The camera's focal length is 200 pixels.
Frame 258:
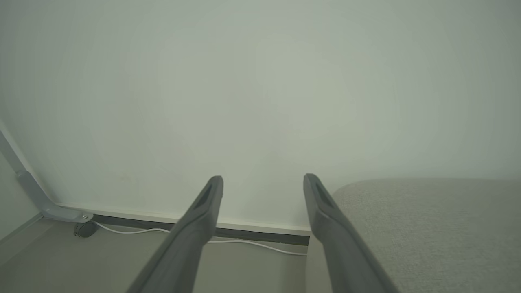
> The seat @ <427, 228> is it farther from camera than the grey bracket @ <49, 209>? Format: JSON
{"estimate": false}
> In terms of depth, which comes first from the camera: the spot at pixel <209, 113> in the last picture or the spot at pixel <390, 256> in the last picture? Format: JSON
{"estimate": "spot at pixel <390, 256> in the last picture"}
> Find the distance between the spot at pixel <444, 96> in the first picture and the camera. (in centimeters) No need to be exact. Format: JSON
{"estimate_cm": 38}
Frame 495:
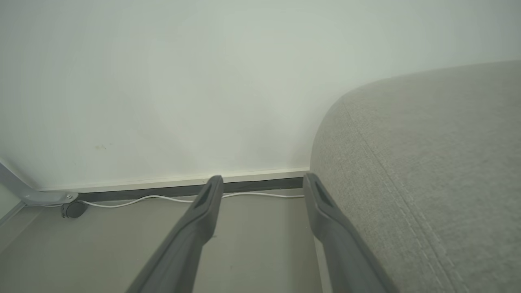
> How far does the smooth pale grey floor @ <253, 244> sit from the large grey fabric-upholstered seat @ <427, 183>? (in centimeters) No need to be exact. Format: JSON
{"estimate_cm": 43}
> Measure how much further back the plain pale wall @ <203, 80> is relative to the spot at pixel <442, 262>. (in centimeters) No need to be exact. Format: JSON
{"estimate_cm": 34}
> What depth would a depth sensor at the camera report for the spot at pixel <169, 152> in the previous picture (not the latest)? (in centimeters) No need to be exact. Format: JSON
{"estimate_cm": 56}
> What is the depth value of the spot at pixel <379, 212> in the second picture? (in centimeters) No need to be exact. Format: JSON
{"estimate_cm": 14}
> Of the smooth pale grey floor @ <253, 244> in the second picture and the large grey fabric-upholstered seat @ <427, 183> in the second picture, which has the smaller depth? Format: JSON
{"estimate": "large grey fabric-upholstered seat"}
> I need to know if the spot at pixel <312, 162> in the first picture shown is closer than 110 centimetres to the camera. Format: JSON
{"estimate": true}
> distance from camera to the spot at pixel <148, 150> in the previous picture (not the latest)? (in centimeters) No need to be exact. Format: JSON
{"estimate_cm": 57}
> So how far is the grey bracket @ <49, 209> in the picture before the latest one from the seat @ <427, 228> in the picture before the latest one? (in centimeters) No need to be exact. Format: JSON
{"estimate_cm": 110}
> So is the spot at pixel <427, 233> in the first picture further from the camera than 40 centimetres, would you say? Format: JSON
{"estimate": false}
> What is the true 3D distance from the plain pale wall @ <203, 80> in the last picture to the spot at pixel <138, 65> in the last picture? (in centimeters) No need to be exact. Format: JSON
{"estimate_cm": 14}
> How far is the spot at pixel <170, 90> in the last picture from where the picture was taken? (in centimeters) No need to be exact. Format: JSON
{"estimate_cm": 46}
